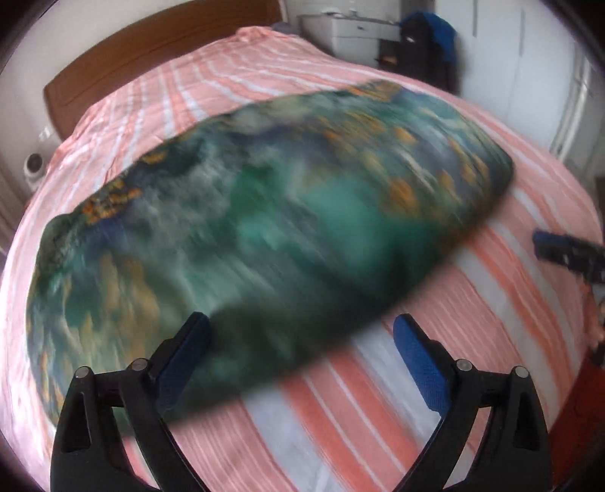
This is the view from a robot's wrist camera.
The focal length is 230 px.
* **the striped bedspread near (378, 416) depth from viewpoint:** 4 inches.
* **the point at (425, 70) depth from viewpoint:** 41 inches.
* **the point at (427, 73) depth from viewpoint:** 42 inches.
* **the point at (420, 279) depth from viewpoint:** 6 inches.
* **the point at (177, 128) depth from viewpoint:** 18 inches.
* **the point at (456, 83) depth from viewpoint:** 48 inches.
